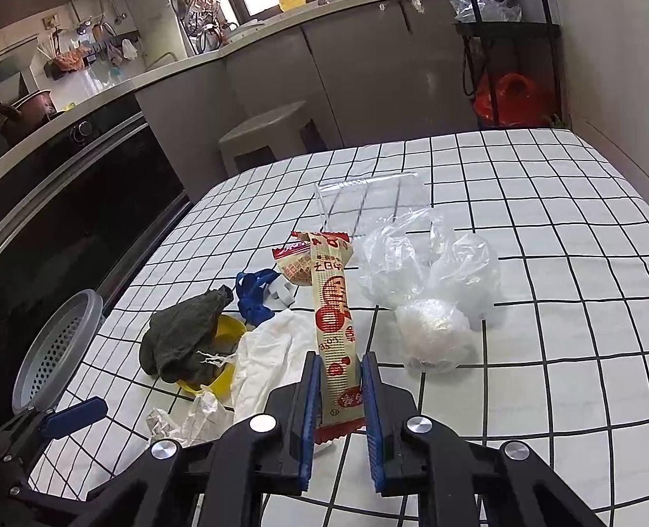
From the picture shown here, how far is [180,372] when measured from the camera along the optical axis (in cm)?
21.5

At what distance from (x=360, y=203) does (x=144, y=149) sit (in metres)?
0.729

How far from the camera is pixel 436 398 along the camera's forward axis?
165 mm

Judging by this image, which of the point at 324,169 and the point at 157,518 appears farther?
the point at 324,169

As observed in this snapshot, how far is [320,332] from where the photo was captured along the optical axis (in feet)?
0.421

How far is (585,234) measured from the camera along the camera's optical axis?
0.692ft

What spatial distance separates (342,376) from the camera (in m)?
0.119

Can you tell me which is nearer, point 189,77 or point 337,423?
point 337,423

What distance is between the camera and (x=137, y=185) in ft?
2.440

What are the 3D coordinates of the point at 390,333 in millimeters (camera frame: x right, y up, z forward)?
(45, -48, 212)

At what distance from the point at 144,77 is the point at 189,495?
1028 mm

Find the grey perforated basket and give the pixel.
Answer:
[56,346]

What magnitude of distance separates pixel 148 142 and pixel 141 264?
352 mm

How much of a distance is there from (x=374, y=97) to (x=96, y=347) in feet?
3.617

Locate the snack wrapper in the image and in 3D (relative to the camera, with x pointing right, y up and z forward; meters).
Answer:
(331, 320), at (0.003, -0.024, 0.131)

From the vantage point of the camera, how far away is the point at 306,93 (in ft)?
3.569

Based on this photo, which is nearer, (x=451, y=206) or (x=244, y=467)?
(x=244, y=467)

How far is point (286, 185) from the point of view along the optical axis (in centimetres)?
47.8

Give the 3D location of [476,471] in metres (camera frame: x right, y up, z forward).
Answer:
(0.035, -0.048, 0.056)
